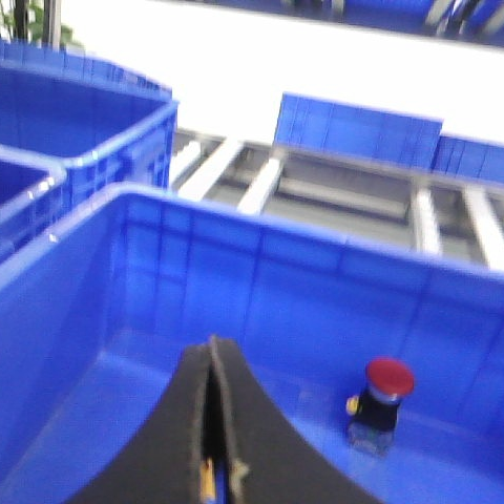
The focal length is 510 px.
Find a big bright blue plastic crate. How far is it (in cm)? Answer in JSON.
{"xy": [29, 380], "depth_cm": 37.1}
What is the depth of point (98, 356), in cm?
48.1
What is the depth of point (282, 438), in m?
0.08
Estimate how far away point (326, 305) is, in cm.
43.8
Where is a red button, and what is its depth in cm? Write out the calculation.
Pixel: (389, 375)
Edge pixels: (368, 376), (413, 376)
Size in the image = 413 - 368 = 45 px
True size ≈ 3.5 cm
Depth = focal length × true size / size in the image = 510 × 3.5 / 45 = 39.7 cm
